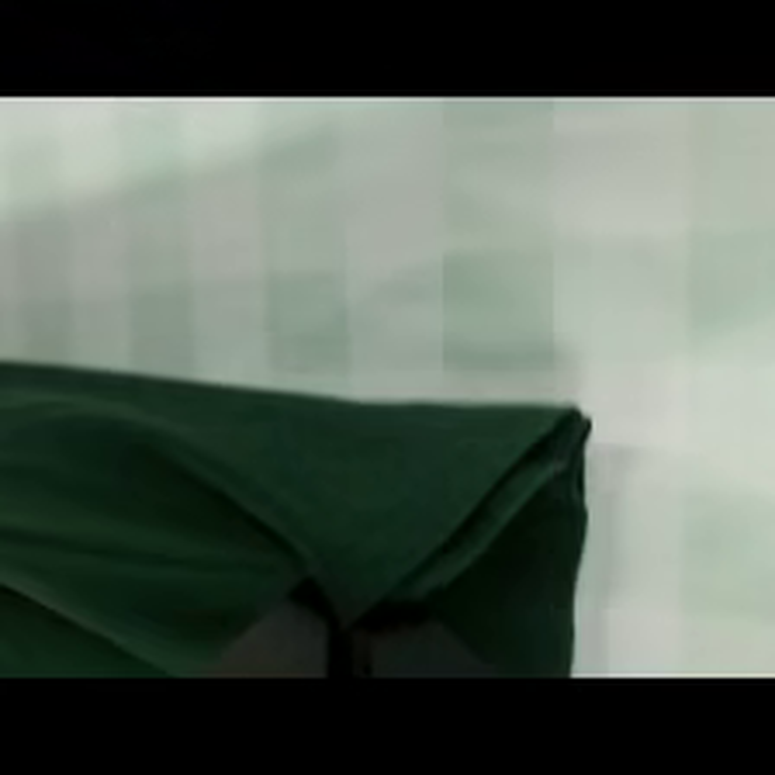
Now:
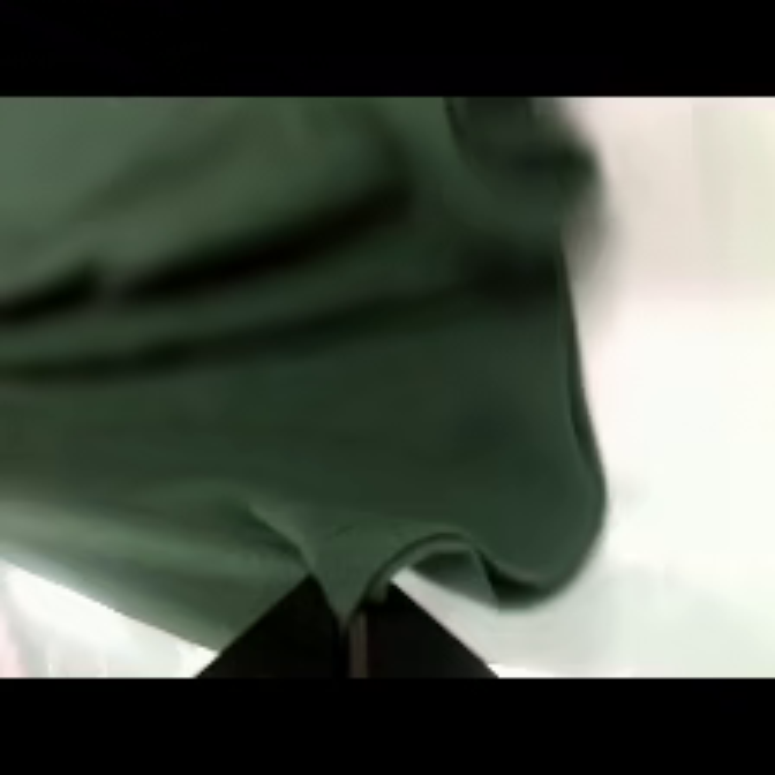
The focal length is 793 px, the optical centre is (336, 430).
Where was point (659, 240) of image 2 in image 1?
out of view
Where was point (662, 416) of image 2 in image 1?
out of view
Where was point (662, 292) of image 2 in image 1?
out of view
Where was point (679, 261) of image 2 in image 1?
out of view
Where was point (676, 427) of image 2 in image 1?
out of view
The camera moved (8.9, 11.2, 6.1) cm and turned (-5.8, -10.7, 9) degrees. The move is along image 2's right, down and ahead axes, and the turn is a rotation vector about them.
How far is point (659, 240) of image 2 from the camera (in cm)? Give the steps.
Same point in image 1: out of view, so can't triangulate
Depth ≈ 18.5 cm
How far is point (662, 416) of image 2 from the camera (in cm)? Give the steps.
Same point in image 1: out of view, so can't triangulate
Depth ≈ 20.0 cm
